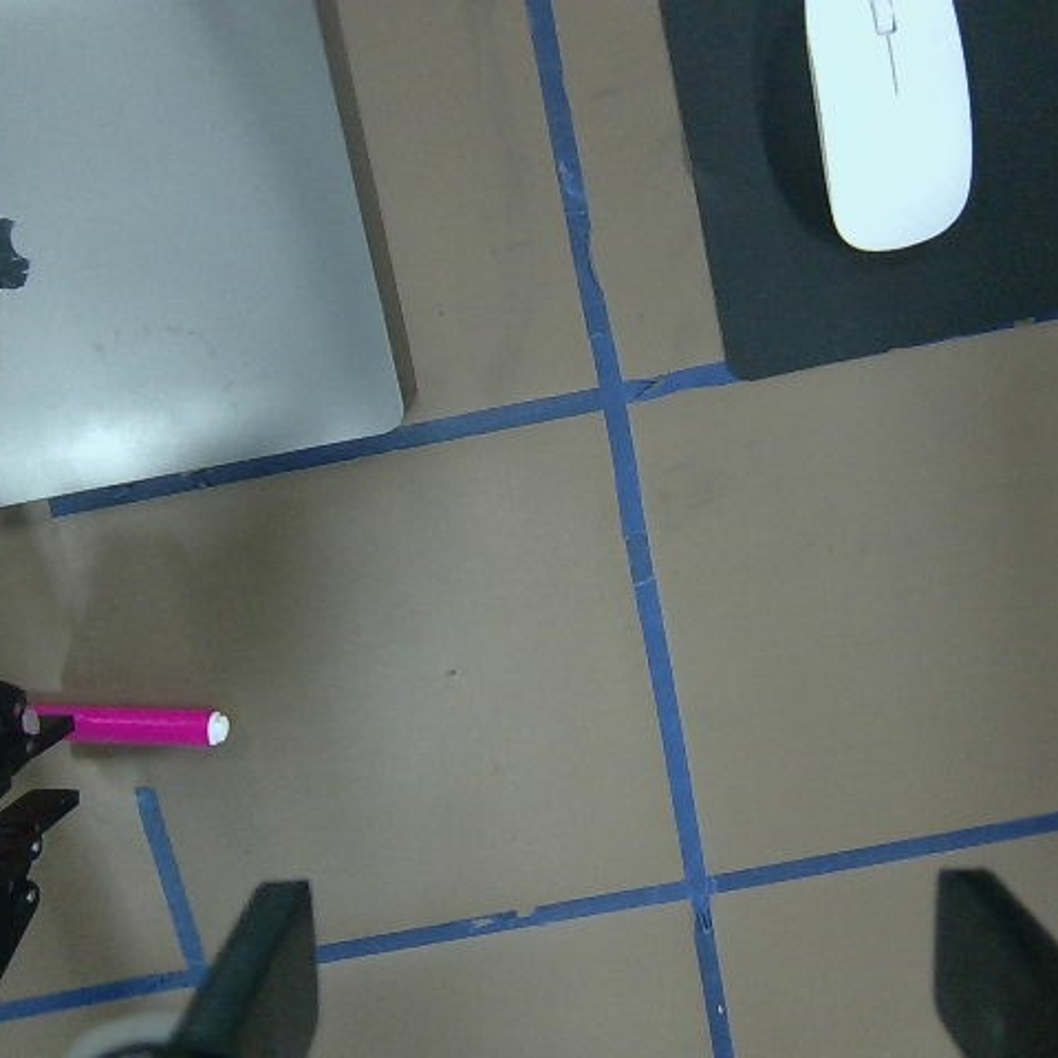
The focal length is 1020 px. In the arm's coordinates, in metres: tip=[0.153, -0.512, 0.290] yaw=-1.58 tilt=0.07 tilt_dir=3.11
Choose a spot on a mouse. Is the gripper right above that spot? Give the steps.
Mouse: at (891, 122)
Going straight down, the gripper lands at: (572, 550)
Gap right in the image ≈ 0.126 m
Gap up in the image ≈ 0.174 m
Image right, in the arm's axes = (cos(yaw), sin(yaw)) = (cos(-1.58), sin(-1.58)) = (-0.009, -1.000)
Image up, in the arm's axes = (-sin(yaw), cos(yaw)) = (1.000, -0.009)
Move = gap right · image right + gap up · image up = 0.126 · (-0.009, -1.000) + 0.174 · (1.000, -0.009) = (0.173, -0.128) m
Target = tip + move = (0.153, -0.512) + (0.173, -0.128) = (0.326, -0.640) m
Distance to move = √(0.173² + (-0.128)²) = 0.215 m
Lined up (within 0.02 m)? 0.215 ≥ 0.02, so no
